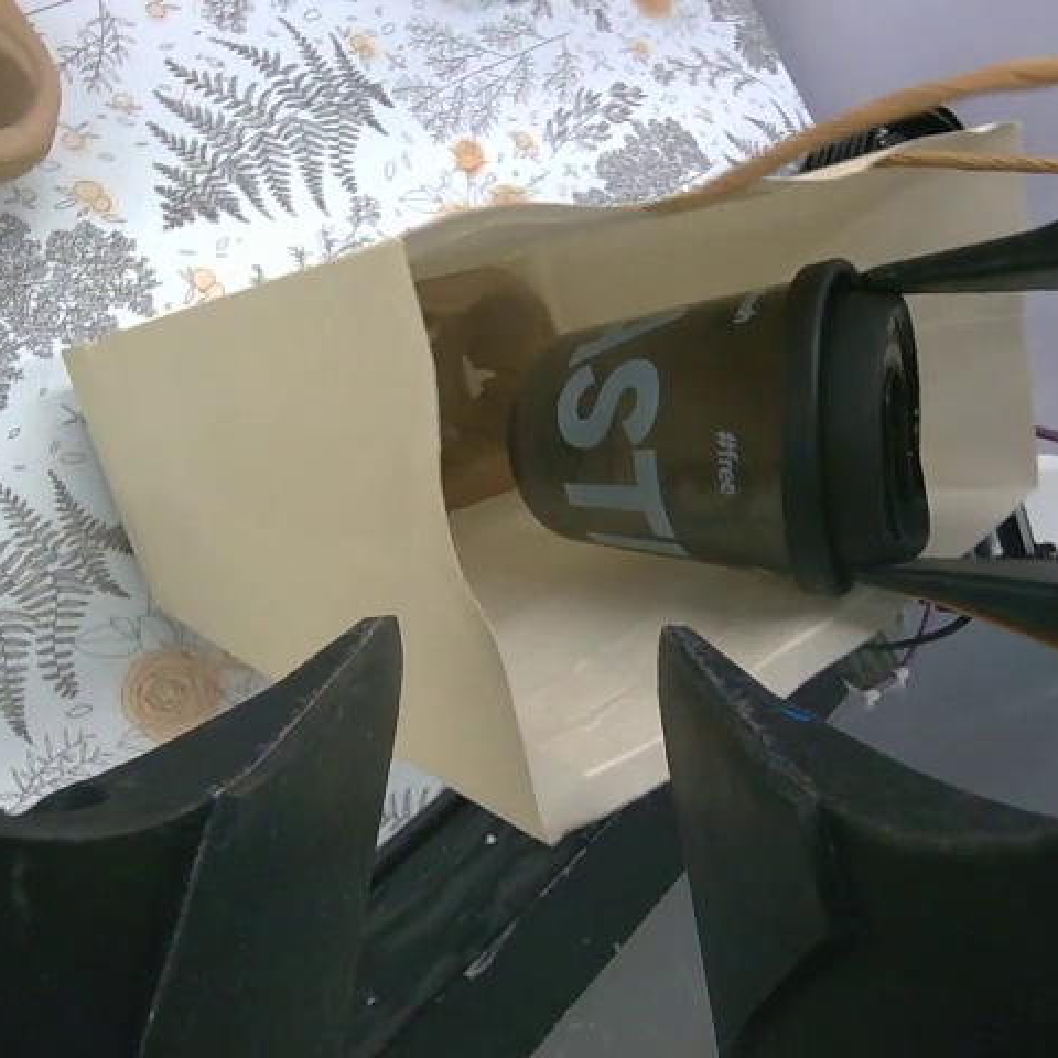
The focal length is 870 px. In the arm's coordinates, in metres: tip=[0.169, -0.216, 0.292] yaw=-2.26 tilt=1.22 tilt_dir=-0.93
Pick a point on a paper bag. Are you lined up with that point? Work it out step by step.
Paper bag: at (265, 419)
Going straight down, the gripper lands at: (468, 654)
Offset right in the image ≈ -0.031 m
Offset up in the image ≈ 0.056 m
Image right, in the arm's axes = (cos(yaw), sin(yaw)) = (cos(-2.26), sin(-2.26)) = (-0.636, -0.772)
Image up, in the arm's axes = (-sin(yaw), cos(yaw)) = (0.772, -0.636)
Move = offset right × image right + offset up × image up = -0.031 × (-0.636, -0.772) + 0.056 × (0.772, -0.636) = (0.063, -0.012) m
Target = tip + move = (0.169, -0.216) + (0.063, -0.012) = (0.232, -0.228) m
Length of the move = √(0.063² + (-0.012)²) = 0.064 m
Lined up (within 0.02 m)? 0.064 ≥ 0.02, so no
